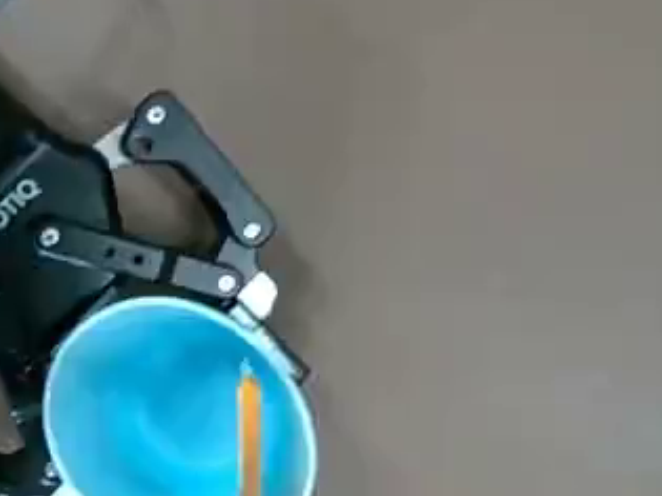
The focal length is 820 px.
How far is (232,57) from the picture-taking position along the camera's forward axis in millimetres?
318

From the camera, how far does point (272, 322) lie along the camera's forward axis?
315 mm

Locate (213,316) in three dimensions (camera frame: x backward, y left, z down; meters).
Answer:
(-0.242, 0.035, 0.021)

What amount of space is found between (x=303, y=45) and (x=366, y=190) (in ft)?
0.203

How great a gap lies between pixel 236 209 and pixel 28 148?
0.215 ft

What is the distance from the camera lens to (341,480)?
316mm

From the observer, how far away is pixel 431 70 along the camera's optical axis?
12.80 inches

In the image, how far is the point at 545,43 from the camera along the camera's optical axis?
32.9 cm

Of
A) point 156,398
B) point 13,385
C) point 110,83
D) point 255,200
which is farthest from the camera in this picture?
point 110,83

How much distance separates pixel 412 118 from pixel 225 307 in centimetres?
11.5

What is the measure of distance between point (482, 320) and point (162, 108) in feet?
0.500

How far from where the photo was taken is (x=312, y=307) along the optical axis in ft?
1.041

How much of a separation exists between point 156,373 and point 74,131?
0.102 m

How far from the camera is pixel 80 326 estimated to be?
9.01 inches

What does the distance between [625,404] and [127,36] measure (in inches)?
9.60

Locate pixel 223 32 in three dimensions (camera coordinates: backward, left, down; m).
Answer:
(-0.318, 0.042, -0.084)

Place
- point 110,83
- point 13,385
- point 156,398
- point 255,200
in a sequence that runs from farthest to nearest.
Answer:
point 110,83, point 156,398, point 255,200, point 13,385

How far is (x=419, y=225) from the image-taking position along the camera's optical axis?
32.2 cm

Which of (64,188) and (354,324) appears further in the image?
(354,324)

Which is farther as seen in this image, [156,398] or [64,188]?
[156,398]

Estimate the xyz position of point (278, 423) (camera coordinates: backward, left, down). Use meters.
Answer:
(-0.246, 0.016, 0.053)

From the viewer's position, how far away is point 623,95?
0.331 metres

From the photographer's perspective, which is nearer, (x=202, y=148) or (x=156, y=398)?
(x=202, y=148)
